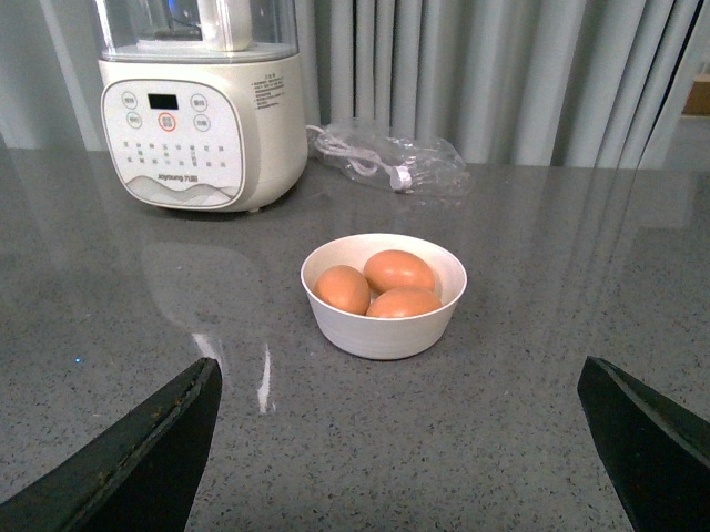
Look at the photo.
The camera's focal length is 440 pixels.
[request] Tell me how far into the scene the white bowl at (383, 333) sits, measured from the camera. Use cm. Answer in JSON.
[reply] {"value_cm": 28.3}
